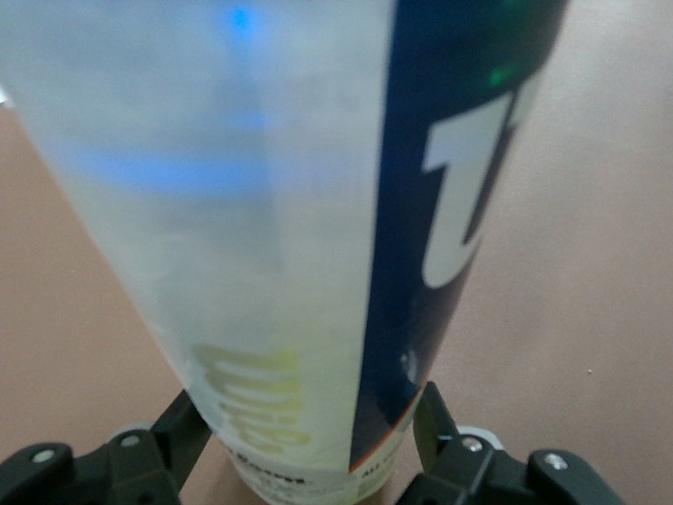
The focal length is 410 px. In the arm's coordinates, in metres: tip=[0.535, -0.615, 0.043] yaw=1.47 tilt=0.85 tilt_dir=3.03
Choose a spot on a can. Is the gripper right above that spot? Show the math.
Can: pixel (306, 209)
Where the gripper would land: (318, 447)
Gap right in the image ≈ 0.005 m, after correcting for the viewing angle (in raw pixels, the point is left of the landing spot)
Gap up in the image ≈ -0.022 m, after correcting for the viewing angle (in raw pixels, the point is above the landing spot)
Image right, in the arm's axes = (cos(yaw), sin(yaw)) = (cos(1.47), sin(1.47)) = (0.101, 0.995)
Image up, in the arm's axes = (-sin(yaw), cos(yaw)) = (-0.995, 0.101)
Move = gap right × image right + gap up × image up = 0.005 × (0.101, 0.995) + (-0.022) × (-0.995, 0.101) = (0.022, 0.003) m
New position = tip + move = (0.535, -0.615) + (0.022, 0.003) = (0.557, -0.612) m
Distance to move = √(0.022² + 0.003²) = 0.022 m
Lined up (within 0.02 m)? 0.022 ≥ 0.02, so no
